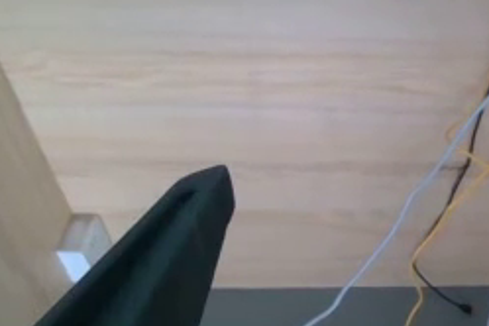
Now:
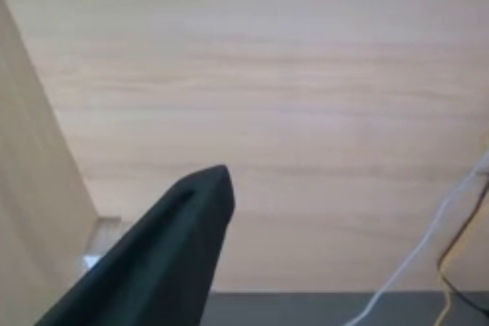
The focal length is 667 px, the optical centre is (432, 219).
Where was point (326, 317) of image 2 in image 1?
[297, 312]
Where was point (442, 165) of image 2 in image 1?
[412, 160]
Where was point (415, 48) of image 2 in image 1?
[379, 42]
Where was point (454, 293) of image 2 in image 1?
[428, 288]
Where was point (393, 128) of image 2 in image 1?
[362, 123]
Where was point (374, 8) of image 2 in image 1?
[336, 3]
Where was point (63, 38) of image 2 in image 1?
[28, 33]
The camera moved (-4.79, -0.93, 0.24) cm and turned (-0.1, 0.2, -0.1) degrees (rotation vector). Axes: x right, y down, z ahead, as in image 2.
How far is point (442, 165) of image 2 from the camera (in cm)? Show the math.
Same point in image 1: (412, 160)
Lens distortion: small
Without the rotation = (412, 160) rotated by (0.1, -0.2, 0.1) degrees = (410, 159)
Shift in x = 410 - 442 = -32 px
Pixels from centre = 410 - 432 = -22 px
Depth = (focal length * move right - pixels from centre * move ahead) / shift = (667 * (-4.79) - (-22) * 0.24) / (-32) = (-3194.93 - (-5.28)) / (-32) = -3189.65 / (-32) = 99.7 cm
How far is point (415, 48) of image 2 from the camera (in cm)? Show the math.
Same point in image 1: (379, 42)
Lens distortion: small
Without the rotation = (379, 42) rotated by (0.1, -0.2, 0.1) degrees = (377, 41)
Shift in x = 377 - 415 = -38 px
Pixels from centre = 377 - 432 = -55 px
Depth = (focal length * move right - pixels from centre * move ahead) / shift = (667 * (-4.79) - (-55) * 0.24) / (-38) = (-3194.93 - (-13.2)) / (-38) = -3181.73 / (-38) = 83.7 cm
